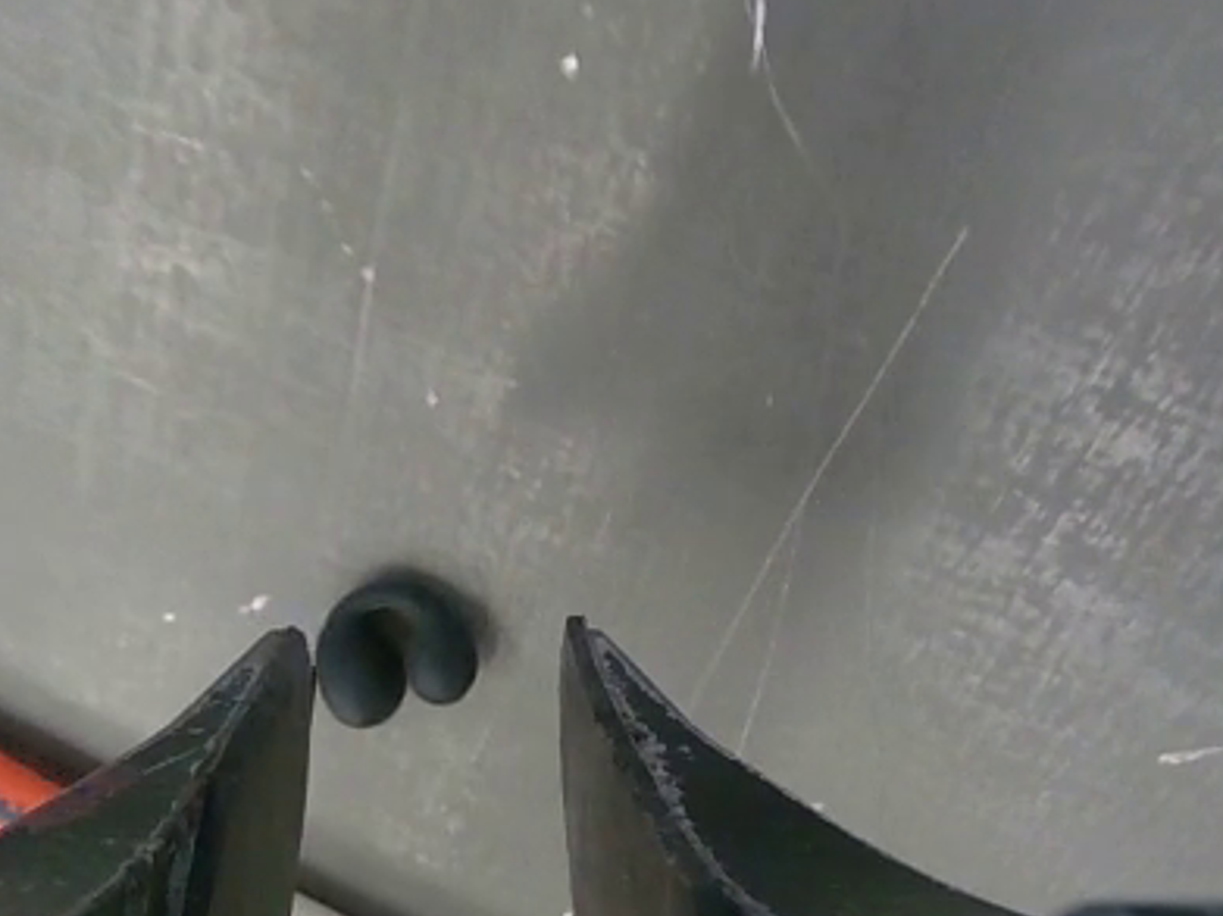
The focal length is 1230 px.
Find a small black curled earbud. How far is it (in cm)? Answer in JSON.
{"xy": [398, 629], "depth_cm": 20.1}
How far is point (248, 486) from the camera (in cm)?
20.4
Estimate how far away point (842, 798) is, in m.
0.190
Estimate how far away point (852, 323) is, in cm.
16.0
